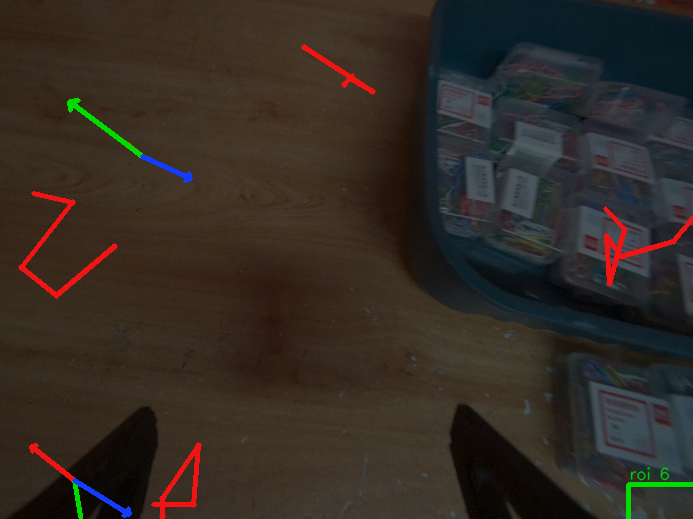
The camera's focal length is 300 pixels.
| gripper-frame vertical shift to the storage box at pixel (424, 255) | 0.8cm up |
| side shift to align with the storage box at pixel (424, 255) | 7.3cm to the right |
